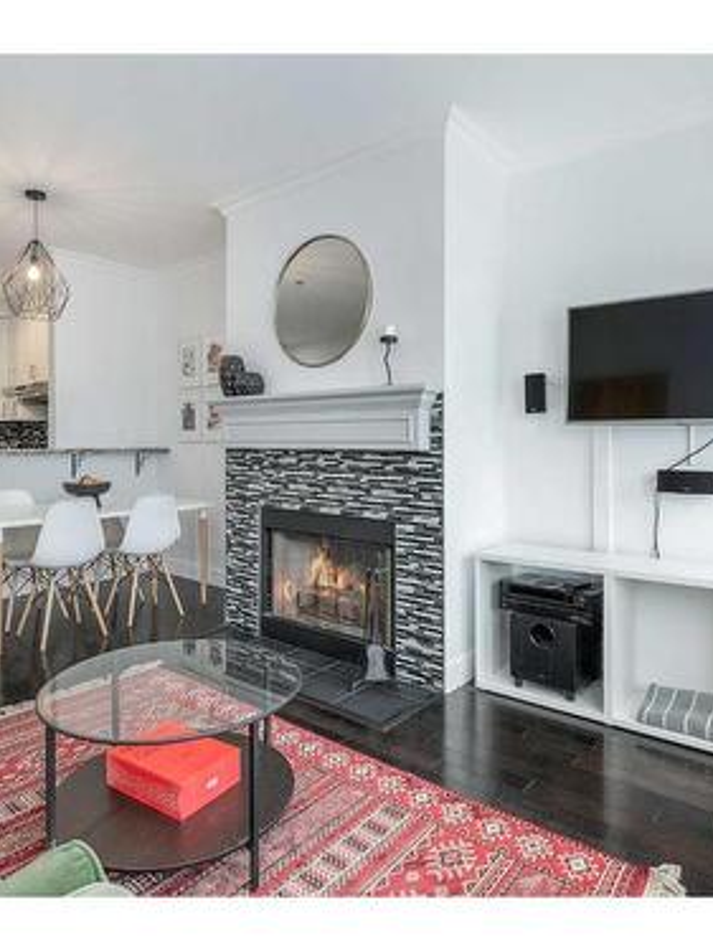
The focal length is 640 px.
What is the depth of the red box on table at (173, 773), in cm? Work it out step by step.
Endpoints: (107, 784), (241, 772)
Real span ≈ 37.7 cm
Span in the image = sqrt((241 - 107)^2 + (784 - 772)^2) = 135 px
Depth = focal length * real span / span in the image = 640 * 37.7 / 135 = 178.7 cm
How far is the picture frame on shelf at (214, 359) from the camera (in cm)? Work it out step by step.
Endpoints: (215, 340), (210, 383)
Real span ≈ 33.6 cm
Span in the image = sqrt((215 - 210)^2 + (383 - 340)^2) = 43 px
Depth = focal length * real span / span in the image = 640 * 33.6 / 43 = 500.1 cm
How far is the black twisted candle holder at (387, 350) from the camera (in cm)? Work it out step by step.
Endpoints: (388, 325), (388, 385)
Real span ≈ 27.7 cm
Span in the image = 385 - 325 = 60 px
Depth = focal length * real span / span in the image = 640 * 27.7 / 60 = 295.5 cm
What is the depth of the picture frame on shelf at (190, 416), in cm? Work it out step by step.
Endpoints: (190, 397), (192, 440)
Real span ≈ 34.5 cm
Span in the image = sqrt((192 - 190)^2 + (440 - 397)^2) = 43 px
Depth = focal length * real span / span in the image = 640 * 34.5 / 43 = 513.5 cm
